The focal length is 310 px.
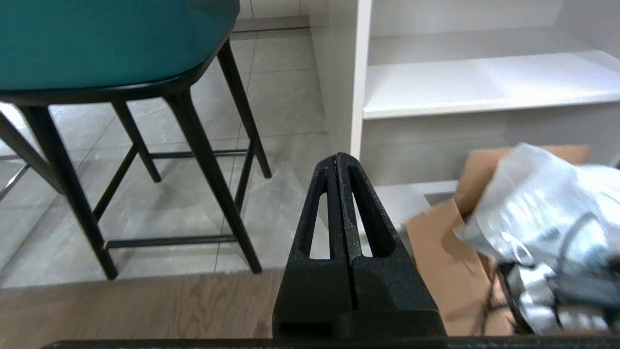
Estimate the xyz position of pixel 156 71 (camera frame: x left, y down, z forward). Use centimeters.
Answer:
(23.0, -15.7, 46.2)

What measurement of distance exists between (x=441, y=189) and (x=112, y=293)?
92.4cm

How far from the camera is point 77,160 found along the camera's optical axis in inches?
48.40

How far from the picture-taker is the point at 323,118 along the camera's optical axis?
1.349 m

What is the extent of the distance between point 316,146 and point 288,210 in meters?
0.331

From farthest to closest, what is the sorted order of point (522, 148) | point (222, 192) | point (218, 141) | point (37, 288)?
point (218, 141)
point (37, 288)
point (222, 192)
point (522, 148)

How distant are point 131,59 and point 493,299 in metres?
0.686

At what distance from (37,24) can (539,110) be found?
1.055 m

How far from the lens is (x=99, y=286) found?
83.1 centimetres

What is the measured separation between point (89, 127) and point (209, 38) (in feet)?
3.969

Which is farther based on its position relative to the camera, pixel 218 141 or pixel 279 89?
pixel 279 89

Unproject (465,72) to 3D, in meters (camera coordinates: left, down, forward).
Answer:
(-0.309, -0.208, 0.622)

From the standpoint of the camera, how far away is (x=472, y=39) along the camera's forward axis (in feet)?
2.428

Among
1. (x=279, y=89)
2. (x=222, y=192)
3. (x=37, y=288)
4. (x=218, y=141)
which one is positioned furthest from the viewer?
(x=279, y=89)

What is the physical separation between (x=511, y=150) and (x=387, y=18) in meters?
0.415

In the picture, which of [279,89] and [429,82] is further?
[279,89]

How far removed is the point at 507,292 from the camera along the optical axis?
0.548 m

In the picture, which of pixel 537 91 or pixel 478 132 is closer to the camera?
pixel 537 91

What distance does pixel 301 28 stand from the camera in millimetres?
2111

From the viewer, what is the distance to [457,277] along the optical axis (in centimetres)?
59.1

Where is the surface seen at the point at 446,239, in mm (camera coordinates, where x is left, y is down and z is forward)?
(-282, 132, 653)

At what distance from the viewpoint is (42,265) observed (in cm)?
88.6

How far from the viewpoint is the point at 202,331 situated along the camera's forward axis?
2.402ft
